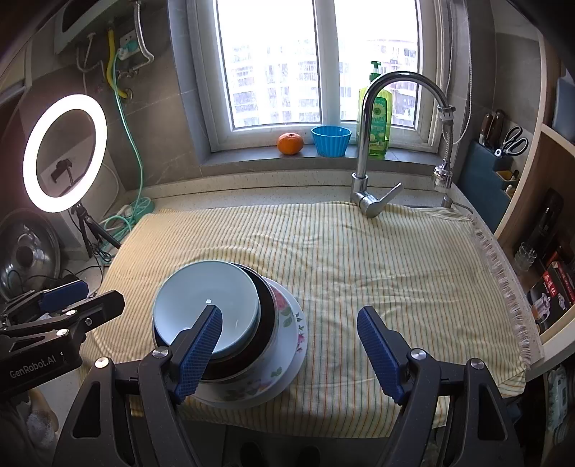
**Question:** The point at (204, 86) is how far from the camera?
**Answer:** Approximately 0.507 metres

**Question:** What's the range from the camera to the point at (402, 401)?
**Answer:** Approximately 0.059 metres

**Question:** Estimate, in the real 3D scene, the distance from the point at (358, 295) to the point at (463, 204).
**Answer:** Approximately 0.446 metres

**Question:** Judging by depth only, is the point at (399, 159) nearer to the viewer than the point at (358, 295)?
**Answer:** Nope

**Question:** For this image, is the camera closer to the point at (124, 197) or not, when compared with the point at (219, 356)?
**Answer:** Nope

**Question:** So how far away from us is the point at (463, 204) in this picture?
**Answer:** Approximately 0.471 metres

